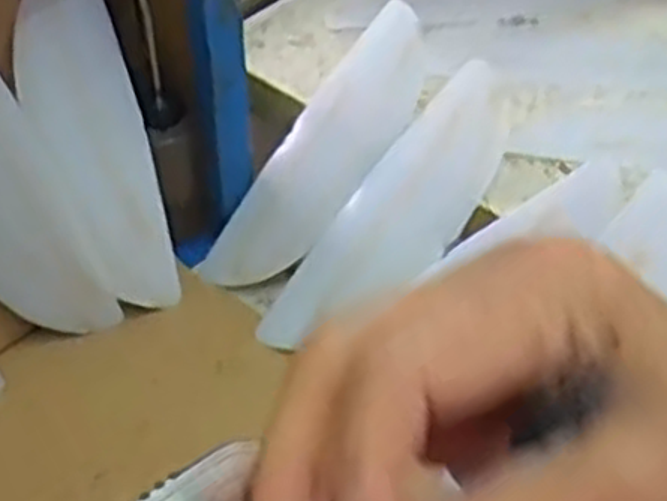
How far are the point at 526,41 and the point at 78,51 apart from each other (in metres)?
0.331

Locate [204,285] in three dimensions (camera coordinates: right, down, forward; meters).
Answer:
(-0.084, 0.023, 0.673)

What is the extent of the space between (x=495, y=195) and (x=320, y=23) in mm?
217

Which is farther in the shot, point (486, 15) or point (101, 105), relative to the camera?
point (486, 15)

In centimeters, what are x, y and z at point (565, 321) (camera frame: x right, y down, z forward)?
(4.3, 1.3, 19.5)

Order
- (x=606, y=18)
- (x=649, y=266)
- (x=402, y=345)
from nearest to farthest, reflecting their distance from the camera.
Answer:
(x=402, y=345)
(x=649, y=266)
(x=606, y=18)

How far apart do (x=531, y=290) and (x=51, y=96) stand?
0.452 meters

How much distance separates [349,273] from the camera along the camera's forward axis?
0.635m

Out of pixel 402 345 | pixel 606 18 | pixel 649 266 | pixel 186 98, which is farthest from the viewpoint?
pixel 606 18

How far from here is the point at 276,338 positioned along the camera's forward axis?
0.633 meters

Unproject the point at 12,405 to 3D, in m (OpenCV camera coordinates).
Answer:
(-0.188, 0.091, 0.598)

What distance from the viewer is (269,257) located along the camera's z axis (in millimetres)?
676

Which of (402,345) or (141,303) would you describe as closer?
(402,345)

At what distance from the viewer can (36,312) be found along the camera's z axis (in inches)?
24.40

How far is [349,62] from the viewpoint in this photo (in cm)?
69.2

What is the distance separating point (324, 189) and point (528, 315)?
48.1 centimetres

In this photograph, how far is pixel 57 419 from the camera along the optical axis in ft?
1.964

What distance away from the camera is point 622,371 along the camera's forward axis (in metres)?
0.199

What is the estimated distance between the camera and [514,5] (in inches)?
31.27

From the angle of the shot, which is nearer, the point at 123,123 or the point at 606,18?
the point at 123,123

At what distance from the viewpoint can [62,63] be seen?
23.38 inches

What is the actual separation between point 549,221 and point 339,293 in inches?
5.14

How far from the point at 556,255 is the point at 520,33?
0.594 metres
